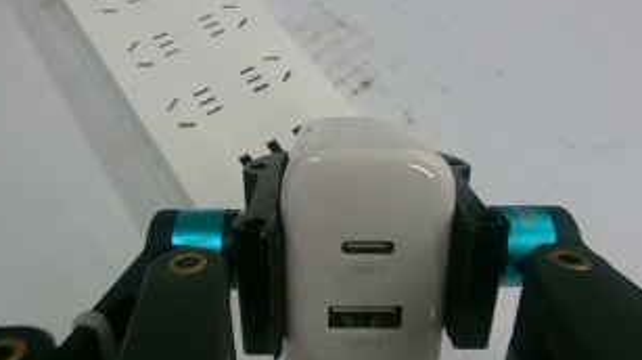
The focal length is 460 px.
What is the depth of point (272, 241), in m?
0.085
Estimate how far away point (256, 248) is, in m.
0.083
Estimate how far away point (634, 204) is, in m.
0.235
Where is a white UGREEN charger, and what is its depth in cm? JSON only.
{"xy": [367, 185], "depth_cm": 8.7}
